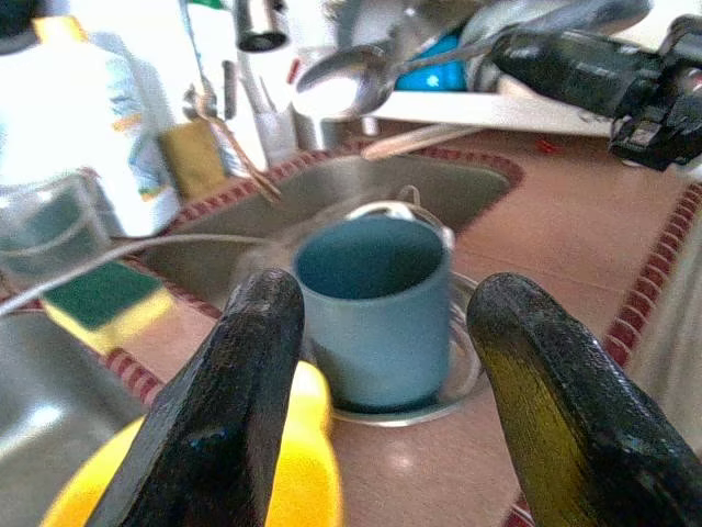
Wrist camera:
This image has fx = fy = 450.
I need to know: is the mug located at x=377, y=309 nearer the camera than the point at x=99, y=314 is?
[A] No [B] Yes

B

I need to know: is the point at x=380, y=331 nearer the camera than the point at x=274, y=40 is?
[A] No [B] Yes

B

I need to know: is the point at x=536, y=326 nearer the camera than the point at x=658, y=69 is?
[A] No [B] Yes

B

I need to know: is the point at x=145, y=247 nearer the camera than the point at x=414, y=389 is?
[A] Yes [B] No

B

